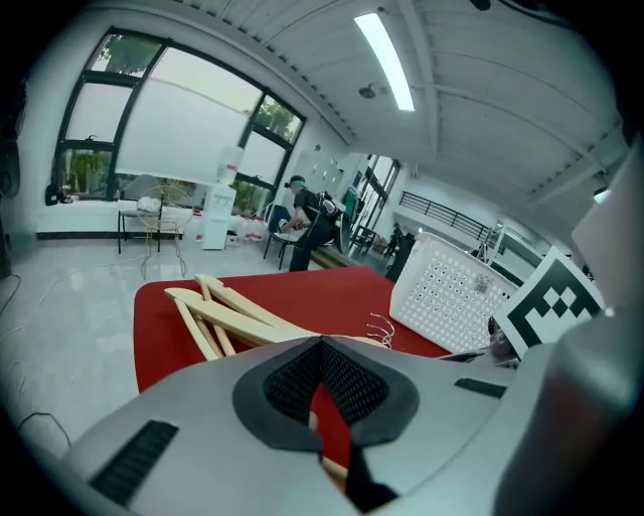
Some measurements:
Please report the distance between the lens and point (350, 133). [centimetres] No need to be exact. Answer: 285cm or so.
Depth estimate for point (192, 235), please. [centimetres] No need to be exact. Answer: Its depth is about 152cm.
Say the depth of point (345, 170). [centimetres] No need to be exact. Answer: Approximately 354cm.
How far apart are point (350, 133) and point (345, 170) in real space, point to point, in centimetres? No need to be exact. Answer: approx 91cm
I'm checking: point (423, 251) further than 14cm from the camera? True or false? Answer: True
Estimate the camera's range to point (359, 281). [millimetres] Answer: Estimated at 510mm.
